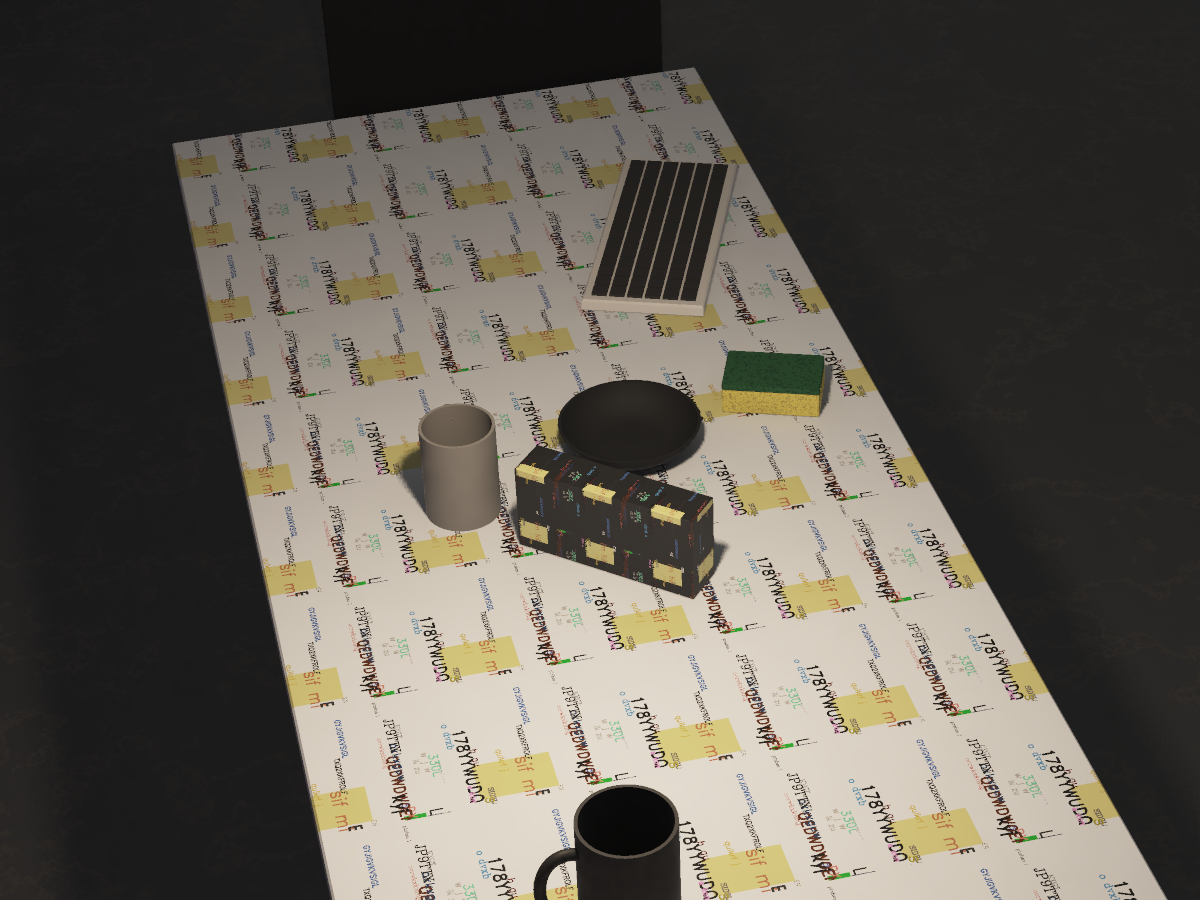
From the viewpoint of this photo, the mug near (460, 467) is 2.45m away.
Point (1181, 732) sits 3.32m from the camera.
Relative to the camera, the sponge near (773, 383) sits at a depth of 2.62m.
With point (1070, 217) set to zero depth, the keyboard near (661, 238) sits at -1.45m.
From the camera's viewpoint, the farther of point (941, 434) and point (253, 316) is point (941, 434).
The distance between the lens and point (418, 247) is 2.91m.
